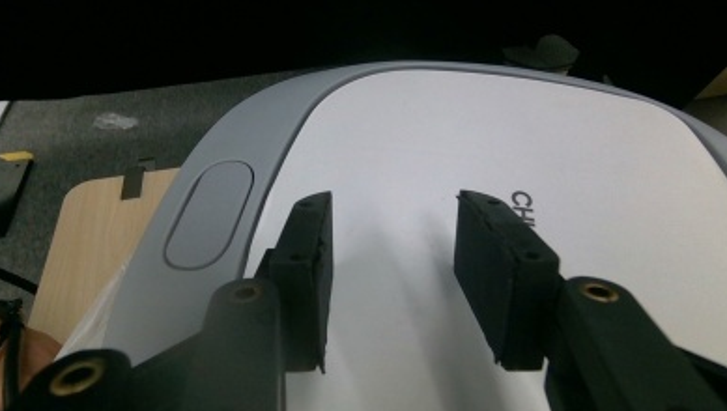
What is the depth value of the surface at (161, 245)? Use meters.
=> about 0.12 m
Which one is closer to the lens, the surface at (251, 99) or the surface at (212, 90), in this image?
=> the surface at (251, 99)
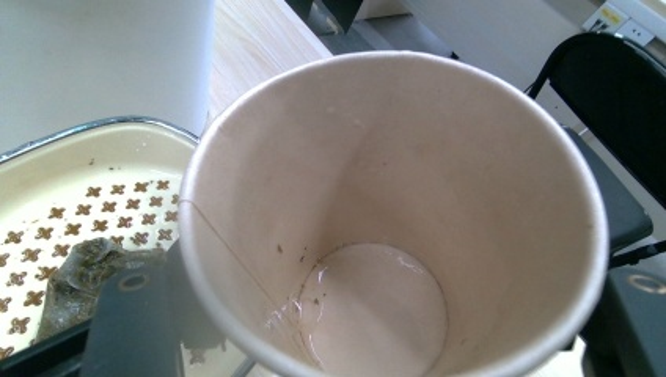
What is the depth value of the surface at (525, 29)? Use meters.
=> about 1.24 m
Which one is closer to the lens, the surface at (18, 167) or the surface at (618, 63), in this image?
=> the surface at (18, 167)
